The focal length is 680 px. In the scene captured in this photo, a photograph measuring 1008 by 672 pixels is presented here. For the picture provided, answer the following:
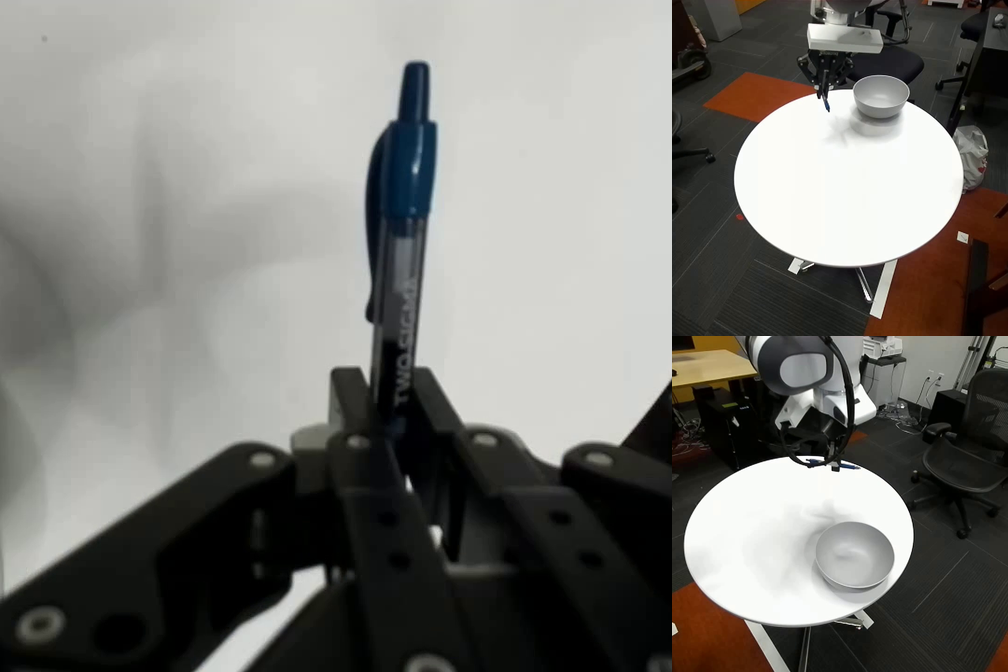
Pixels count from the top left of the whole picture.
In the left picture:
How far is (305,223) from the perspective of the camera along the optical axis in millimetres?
294

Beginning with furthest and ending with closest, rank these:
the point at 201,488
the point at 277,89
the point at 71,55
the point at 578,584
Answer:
the point at 277,89, the point at 71,55, the point at 201,488, the point at 578,584

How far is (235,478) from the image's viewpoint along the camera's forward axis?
112 millimetres

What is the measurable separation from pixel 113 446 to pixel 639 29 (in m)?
0.29

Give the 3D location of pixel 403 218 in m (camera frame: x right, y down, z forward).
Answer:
(0.014, -0.025, 0.149)

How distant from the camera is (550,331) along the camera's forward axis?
357 mm

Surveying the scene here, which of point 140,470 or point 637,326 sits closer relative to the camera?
point 140,470

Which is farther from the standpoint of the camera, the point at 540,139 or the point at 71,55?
the point at 540,139

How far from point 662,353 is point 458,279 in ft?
0.44

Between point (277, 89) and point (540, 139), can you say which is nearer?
point (277, 89)

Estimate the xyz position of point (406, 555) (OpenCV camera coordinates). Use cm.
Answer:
(0.9, 2.9, 9.1)

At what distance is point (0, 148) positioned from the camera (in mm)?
245

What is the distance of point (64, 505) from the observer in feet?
0.99

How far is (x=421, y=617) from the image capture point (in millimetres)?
77

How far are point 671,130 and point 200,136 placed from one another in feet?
0.72

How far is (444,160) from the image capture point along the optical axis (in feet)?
1.00

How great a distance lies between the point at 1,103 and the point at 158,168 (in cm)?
6.2

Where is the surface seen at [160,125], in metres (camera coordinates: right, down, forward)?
(-0.069, -0.082, 0.262)

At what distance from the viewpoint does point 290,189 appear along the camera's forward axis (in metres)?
0.29

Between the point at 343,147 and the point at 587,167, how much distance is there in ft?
0.39

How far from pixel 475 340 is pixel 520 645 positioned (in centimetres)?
26.4

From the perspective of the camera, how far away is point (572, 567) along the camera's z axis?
91 mm

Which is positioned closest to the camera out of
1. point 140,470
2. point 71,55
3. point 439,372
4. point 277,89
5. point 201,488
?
point 201,488
